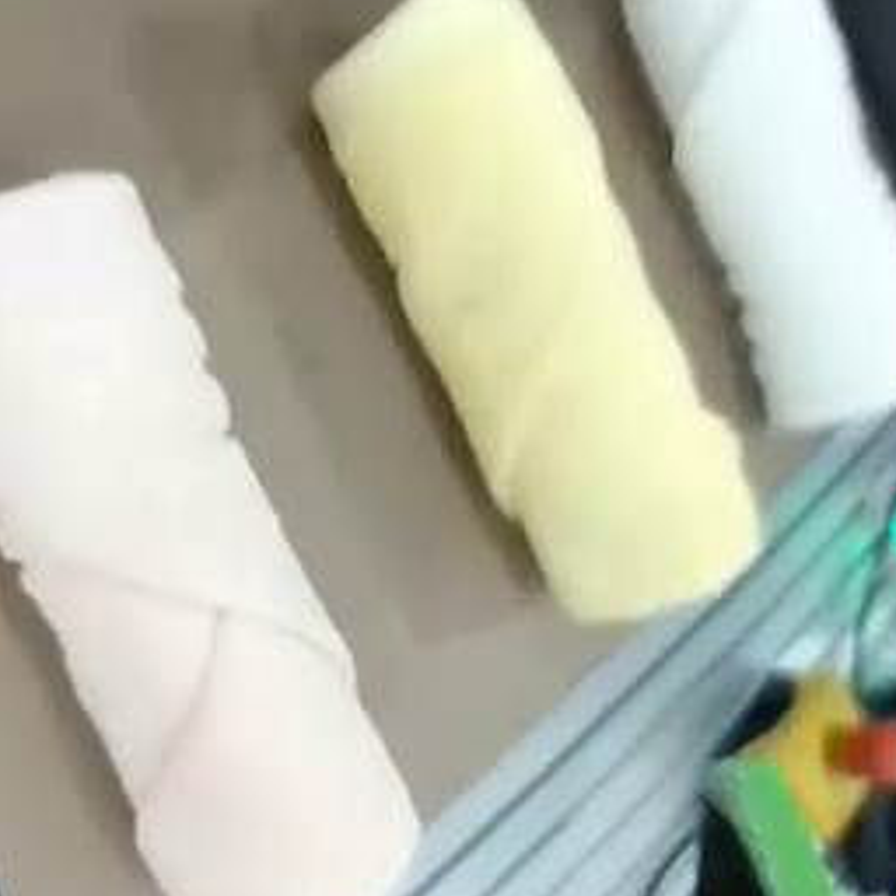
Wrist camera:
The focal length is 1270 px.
Measure the width of the fluffy pale yellow terry roll at pixel (463, 148) from the image. Roughly is fine. -> That'd be about 0.07 m.
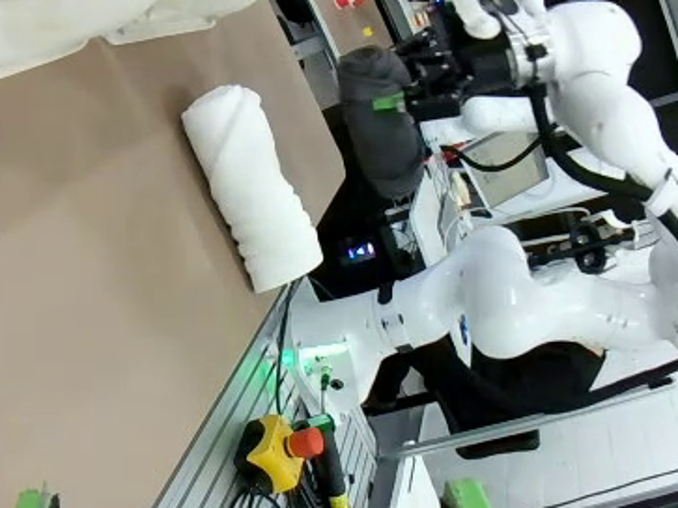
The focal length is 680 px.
Measure the width of the white towel at pixel (228, 131) from the image. Roughly is fine. -> That'd be about 0.07 m.
